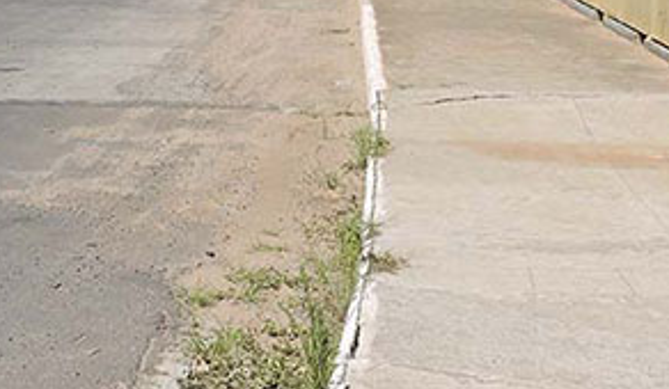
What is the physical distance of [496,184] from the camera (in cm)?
974

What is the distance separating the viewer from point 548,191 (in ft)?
31.4

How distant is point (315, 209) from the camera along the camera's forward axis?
380 inches

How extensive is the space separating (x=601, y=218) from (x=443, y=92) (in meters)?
4.77

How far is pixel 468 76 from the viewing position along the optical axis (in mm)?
14530

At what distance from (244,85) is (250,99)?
816 millimetres

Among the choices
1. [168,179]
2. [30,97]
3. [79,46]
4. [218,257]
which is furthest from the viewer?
[79,46]

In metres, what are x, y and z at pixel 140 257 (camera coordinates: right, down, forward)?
(-0.98, 0.32, 8.32)

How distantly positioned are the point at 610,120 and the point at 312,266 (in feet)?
15.3

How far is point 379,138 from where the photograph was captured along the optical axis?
11.0 metres

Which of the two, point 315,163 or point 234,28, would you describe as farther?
point 234,28

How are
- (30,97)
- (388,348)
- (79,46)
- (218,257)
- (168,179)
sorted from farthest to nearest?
(79,46), (30,97), (168,179), (218,257), (388,348)

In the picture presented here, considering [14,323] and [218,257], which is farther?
[218,257]

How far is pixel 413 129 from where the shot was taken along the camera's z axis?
1158 centimetres

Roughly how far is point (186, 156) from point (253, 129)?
4.35ft

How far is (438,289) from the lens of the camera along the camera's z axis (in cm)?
724

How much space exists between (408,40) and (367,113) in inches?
170

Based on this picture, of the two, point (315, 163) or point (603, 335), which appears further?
point (315, 163)

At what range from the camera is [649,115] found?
12.5 metres

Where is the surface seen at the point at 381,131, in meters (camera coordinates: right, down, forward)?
(0.33, -0.45, 11.42)

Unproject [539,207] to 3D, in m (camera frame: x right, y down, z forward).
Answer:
(1.17, 0.07, 9.13)

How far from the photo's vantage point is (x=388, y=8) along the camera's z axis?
69.9ft

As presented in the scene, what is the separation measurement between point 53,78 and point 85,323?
762cm
